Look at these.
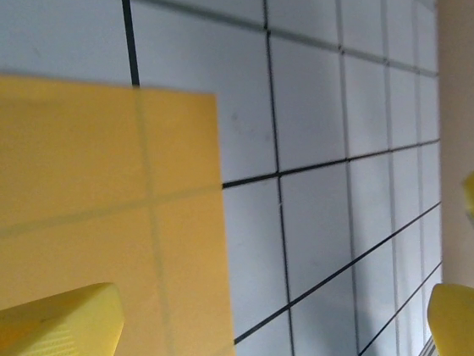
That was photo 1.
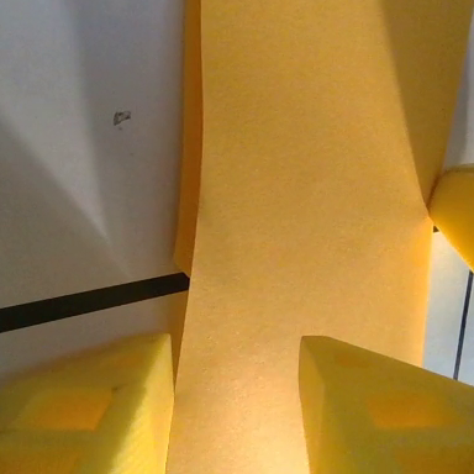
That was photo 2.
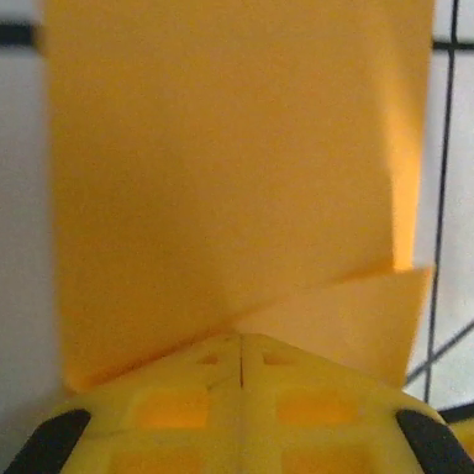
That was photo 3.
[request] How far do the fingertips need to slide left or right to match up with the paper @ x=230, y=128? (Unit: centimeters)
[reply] left by 0.1
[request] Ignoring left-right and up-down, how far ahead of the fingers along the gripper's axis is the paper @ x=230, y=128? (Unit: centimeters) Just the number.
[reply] 1.3
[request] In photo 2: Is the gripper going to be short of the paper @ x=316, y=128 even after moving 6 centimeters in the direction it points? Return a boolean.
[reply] False
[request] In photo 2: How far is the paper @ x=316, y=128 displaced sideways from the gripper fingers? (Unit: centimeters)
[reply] right by 1.9
